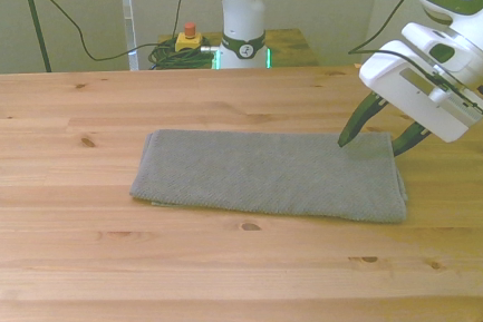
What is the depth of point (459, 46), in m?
0.581
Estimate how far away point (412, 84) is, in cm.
61.7
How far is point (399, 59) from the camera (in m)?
0.590
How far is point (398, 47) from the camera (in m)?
0.600
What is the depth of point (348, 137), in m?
0.669
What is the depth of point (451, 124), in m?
0.655
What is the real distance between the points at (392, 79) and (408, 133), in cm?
12.3
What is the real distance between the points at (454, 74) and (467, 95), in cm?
6.8
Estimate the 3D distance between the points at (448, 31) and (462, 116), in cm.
13.6
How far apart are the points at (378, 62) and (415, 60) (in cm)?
4.5
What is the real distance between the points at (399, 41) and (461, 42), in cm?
7.3
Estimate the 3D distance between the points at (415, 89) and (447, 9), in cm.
11.5
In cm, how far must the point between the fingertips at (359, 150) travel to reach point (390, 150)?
4.9
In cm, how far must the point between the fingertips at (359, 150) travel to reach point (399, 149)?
5.9
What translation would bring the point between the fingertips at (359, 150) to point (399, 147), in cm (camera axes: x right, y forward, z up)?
5.7, -1.3, 0.7
